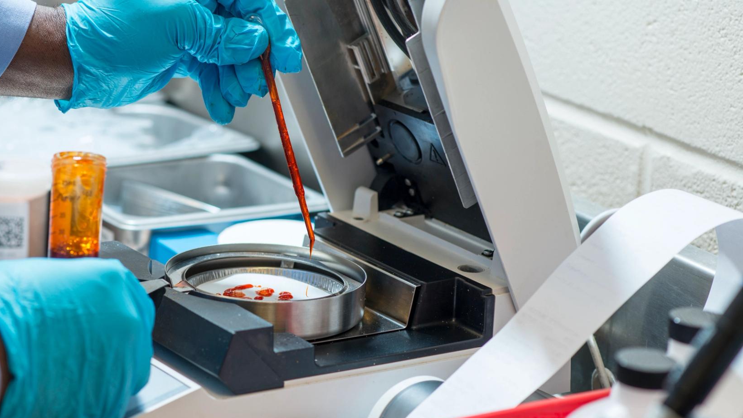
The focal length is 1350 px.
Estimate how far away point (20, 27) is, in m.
0.822
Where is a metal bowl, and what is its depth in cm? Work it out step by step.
Pixel: (289, 267)
Edges: (169, 260), (364, 302)
Span in pixels = √((364 - 169)² + (302 - 260)²) = 199 px
Physical span ≈ 11.4 cm
Distance from the camera = focal length · physical span / span in pixels = 1350 · 11.4 / 199 = 77.3 cm
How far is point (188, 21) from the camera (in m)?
0.783
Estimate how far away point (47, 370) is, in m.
0.605
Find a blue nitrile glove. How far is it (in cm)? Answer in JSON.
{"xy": [64, 342], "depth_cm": 61.0}
